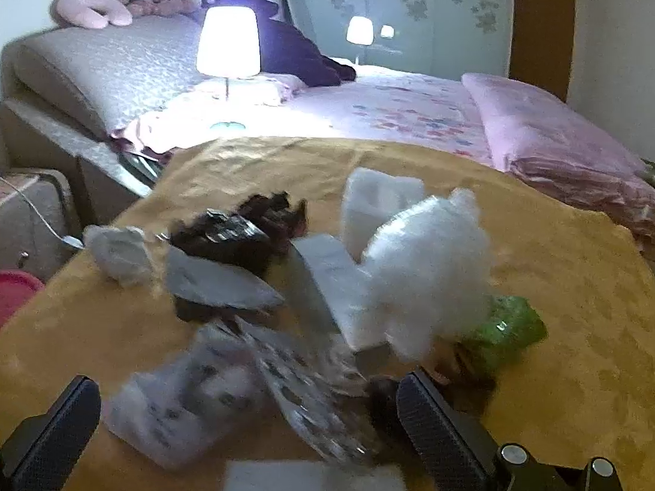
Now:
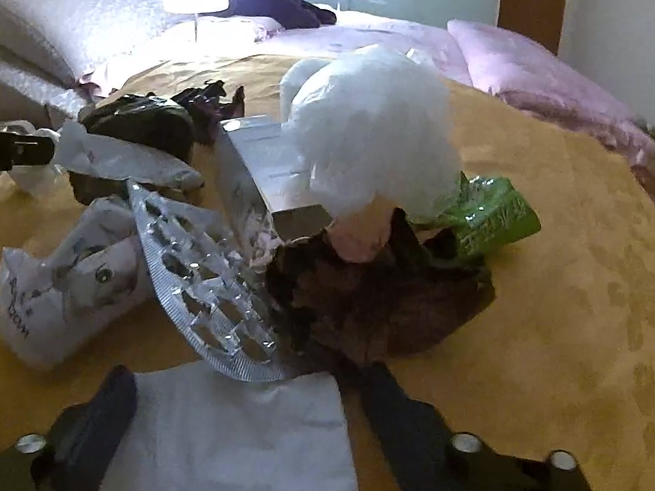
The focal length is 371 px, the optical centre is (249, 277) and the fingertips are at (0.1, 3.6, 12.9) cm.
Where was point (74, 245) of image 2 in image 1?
[188, 365]
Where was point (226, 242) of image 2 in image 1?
[307, 361]
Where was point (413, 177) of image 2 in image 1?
[462, 321]
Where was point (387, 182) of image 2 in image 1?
[444, 328]
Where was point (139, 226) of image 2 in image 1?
[257, 363]
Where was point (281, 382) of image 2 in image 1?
[366, 473]
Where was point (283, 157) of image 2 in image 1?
[353, 290]
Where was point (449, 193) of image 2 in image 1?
[484, 324]
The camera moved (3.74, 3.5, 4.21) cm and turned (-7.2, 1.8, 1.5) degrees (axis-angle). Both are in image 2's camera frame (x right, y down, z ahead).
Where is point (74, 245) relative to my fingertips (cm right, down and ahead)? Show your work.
Same point in image 1: (188, 365)
Lens distortion: too large to triangulate
Estimated depth ≈ 13.3 cm
Right of the camera ≈ -6.9 cm
Down from the camera ≈ -1.3 cm
From the fingertips = (right, down, depth) - fingertips = (-6.9, -1.3, 13.3) - (0.1, 3.6, 12.9) = (-7.0, -4.9, 0.4) cm
If I closed now, would that point be between the fingertips? no
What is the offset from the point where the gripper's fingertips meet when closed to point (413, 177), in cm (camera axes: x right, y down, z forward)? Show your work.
Same point in image 1: (462, 321)
Lens distortion: too large to triangulate
Estimated depth ≈ 12.4 cm
Right of the camera ≈ 6.0 cm
Down from the camera ≈ -3.7 cm
From the fingertips = (right, down, depth) - fingertips = (6.0, -3.7, 12.4) - (0.1, 3.6, 12.9) = (5.9, -7.3, -0.5) cm
If I closed now, would that point be between the fingertips? no
